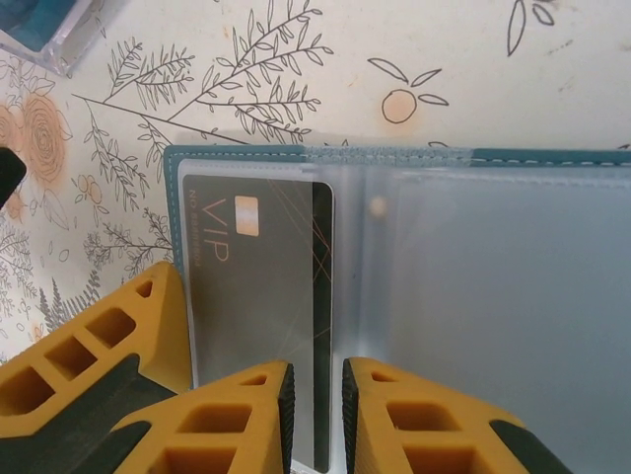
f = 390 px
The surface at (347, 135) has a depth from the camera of 0.102 metres.
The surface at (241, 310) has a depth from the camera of 0.120 metres.
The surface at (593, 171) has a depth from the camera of 0.073 metres.
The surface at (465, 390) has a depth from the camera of 0.089 metres.
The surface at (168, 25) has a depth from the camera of 0.129 metres.
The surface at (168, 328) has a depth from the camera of 0.112 metres.
